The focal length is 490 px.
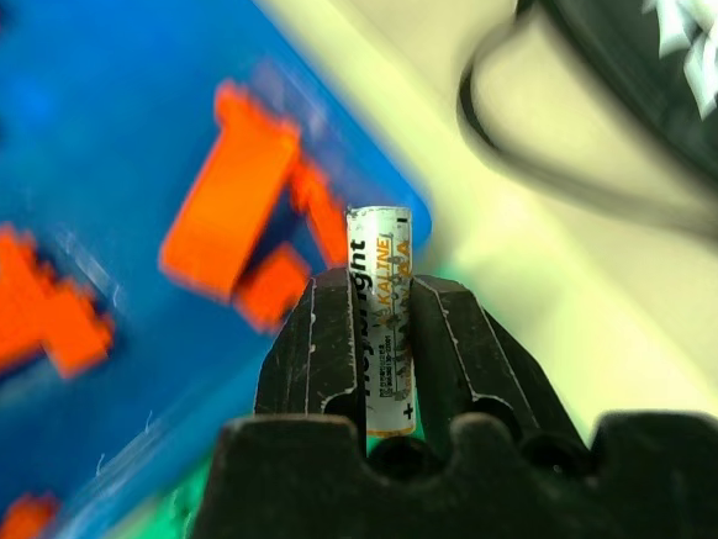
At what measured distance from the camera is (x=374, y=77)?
0.250 metres

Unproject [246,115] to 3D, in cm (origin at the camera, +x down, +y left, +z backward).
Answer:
(-6.2, 4.5, -19.6)

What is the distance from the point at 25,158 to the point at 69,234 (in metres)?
0.038

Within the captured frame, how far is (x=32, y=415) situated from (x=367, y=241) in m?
0.158

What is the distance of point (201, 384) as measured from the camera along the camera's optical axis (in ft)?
0.633

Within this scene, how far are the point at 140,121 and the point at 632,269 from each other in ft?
0.840

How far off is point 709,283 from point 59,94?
34.1 centimetres

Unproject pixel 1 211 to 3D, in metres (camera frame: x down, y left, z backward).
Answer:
(-0.023, 0.143, -0.189)

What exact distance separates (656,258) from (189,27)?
267mm

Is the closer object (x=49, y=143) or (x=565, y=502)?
(x=565, y=502)

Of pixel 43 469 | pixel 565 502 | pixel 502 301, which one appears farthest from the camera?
pixel 502 301

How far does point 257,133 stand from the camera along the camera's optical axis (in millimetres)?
194

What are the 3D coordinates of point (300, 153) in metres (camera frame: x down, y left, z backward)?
(-0.049, 0.025, -0.207)

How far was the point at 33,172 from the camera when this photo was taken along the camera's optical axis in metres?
0.196

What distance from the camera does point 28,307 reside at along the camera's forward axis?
0.585ft

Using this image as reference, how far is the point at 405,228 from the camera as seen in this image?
4.06 inches

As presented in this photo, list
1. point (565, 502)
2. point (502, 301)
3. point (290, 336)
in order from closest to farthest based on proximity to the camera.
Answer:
point (565, 502) → point (290, 336) → point (502, 301)

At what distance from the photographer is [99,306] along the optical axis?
7.52 inches

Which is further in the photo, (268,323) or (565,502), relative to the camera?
(268,323)

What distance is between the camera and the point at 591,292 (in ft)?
0.831

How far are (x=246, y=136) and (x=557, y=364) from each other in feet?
0.589

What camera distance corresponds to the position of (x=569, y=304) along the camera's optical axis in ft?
0.817

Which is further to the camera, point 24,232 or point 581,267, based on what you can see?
point 581,267
